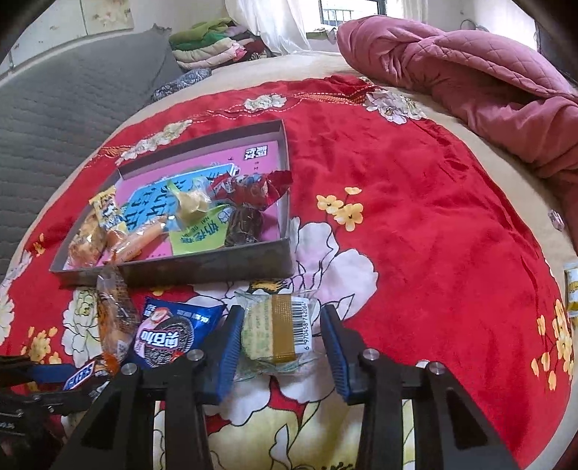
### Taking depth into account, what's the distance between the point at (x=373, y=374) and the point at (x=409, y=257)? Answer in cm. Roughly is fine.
Around 10 centimetres, point to point.

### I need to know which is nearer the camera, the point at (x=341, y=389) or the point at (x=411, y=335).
That would be the point at (x=341, y=389).

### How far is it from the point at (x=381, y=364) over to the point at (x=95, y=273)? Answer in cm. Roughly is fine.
Roughly 23 centimetres.

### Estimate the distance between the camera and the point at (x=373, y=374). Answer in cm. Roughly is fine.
Looks like 6 centimetres.

